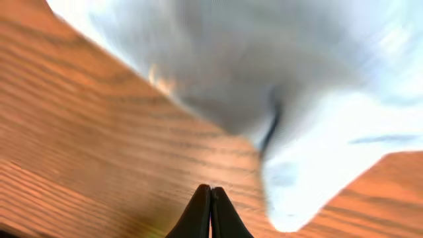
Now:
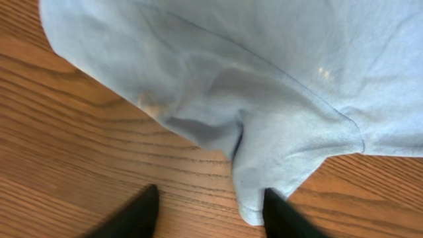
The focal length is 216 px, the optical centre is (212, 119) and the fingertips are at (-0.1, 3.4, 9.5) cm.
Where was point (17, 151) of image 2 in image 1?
[18, 131]
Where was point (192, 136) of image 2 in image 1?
[214, 119]
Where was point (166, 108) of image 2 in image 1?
[183, 83]
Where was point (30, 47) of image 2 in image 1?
[25, 7]
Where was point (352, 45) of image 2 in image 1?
out of view
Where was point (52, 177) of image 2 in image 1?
[55, 162]
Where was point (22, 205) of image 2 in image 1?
[25, 191]
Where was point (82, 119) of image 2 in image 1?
[86, 96]
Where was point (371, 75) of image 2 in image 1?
out of view
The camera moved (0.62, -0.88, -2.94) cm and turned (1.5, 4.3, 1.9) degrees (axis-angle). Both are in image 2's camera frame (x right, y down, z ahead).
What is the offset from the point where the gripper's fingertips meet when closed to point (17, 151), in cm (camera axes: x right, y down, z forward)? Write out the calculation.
In image 1: (18, 131)
Lens distortion: small
Without the rotation = (18, 131) rotated by (-1.5, -4.3, -1.9) degrees = (-13, 145)
Parallax in x = -13 - 17 = -30 px
Pixels from centre = -13 - 212 = -225 px
Depth = (focal length * move right - pixels from centre * move ahead) / parallax = (216 * 0.62 - (-225) * (-2.94)) / (-30) = (133.92 - 661.5) / (-30) = -527.58 / (-30) = 17.6 cm
Right of the camera ≈ -16.1 cm
Down from the camera ≈ 2.7 cm
From the fingertips = (right, down, depth) - fingertips = (-16.1, 2.7, 17.6) - (-0.1, 3.4, 9.5) = (-16.0, -0.7, 8.1) cm
Is that point where the fingertips would close? no
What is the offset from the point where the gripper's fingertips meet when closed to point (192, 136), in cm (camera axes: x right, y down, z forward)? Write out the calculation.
In image 1: (214, 119)
Lens distortion: small
Without the rotation = (214, 119) rotated by (-1.5, -4.3, -1.9) degrees = (198, 125)
Parallax in y = 125 - 136 = -11 px
Pixels from centre = 125 - 119 = 6 px
Depth = (focal length * move down - pixels from centre * move ahead) / parallax = (216 * (-0.88) - 6 * (-2.94)) / (-11) = (-190.08 - (-17.64)) / (-11) = -172.44 / (-11) = 15.7 cm
Right of the camera = (x - centre x) * depth / focal length = (192 - 212) * 15.7 / 216 = -1.5 cm
Down from the camera = (y - centre y) * depth / focal length = (136 - 119) * 15.7 / 216 = 1.2 cm
From the fingertips = (right, down, depth) - fingertips = (-1.5, 1.2, 15.7) - (-0.1, 3.4, 9.5) = (-1.4, -2.2, 6.2) cm
Is that point where the fingertips would close? no
